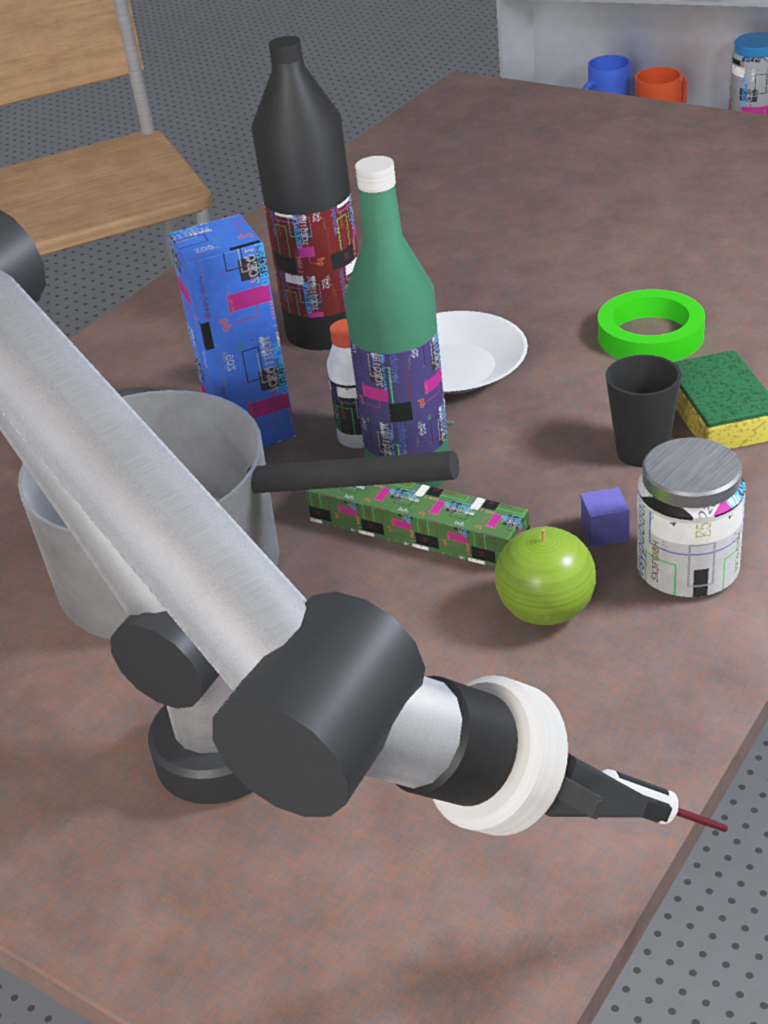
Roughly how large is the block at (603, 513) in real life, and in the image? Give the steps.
Physical size ≈ 4.6 cm
Edges: (600, 490), (609, 544)
Apparent size = √((609 - 600)² + (544 - 490)²) = 55 px
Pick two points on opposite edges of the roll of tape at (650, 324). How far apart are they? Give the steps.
Physical size ≈ 10.4 cm
Edges: (598, 322), (703, 327)
Apparent size = √((703 - 598)² + (327 - 322)²) = 105 px
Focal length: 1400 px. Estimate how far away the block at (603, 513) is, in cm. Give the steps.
Depth = focal length · physical size / apparent size = 1400 · 4.6 / 55 = 117.1 cm
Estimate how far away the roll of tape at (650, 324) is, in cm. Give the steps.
Depth = focal length · physical size / apparent size = 1400 · 10.4 / 105 = 138.7 cm
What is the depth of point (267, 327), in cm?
126.9
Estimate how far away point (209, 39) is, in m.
4.91
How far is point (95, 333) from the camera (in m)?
1.55
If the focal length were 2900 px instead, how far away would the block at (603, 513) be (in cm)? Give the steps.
Depth = focal length · physical size / apparent size = 2900 · 4.6 / 55 = 242.5 cm
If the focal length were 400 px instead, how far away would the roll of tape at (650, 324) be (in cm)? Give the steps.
Depth = focal length · physical size / apparent size = 400 · 10.4 / 105 = 39.6 cm
